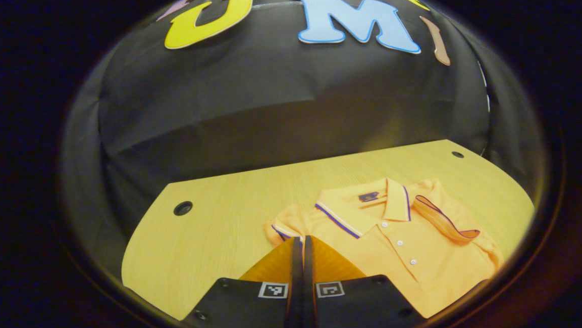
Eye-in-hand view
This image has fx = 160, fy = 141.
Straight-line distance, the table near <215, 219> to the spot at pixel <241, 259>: 11.3 cm.
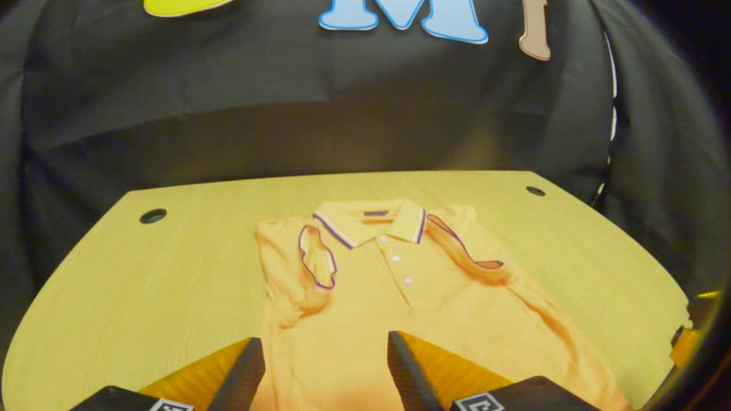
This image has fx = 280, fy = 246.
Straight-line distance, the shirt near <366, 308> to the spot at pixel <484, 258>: 15.9 cm.
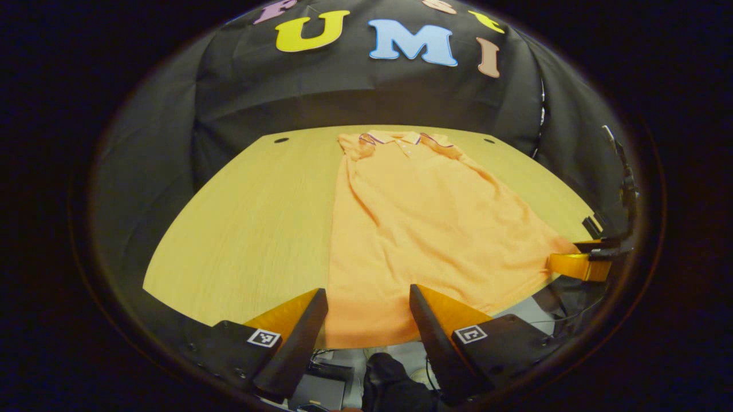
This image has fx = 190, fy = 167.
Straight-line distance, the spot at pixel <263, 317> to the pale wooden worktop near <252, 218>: 20.9 cm.
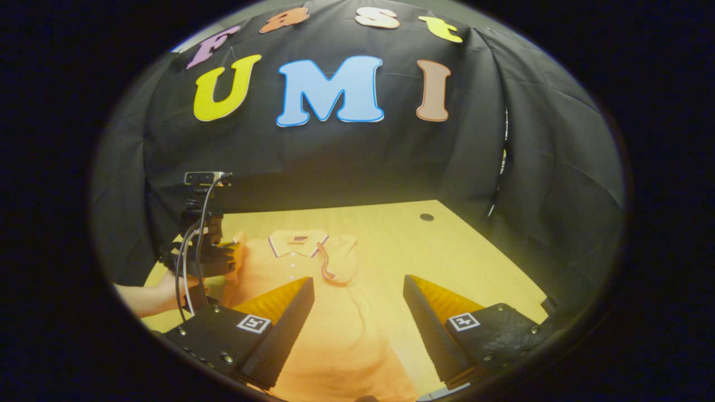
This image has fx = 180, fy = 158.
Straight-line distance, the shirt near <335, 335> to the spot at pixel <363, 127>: 62.2 cm.
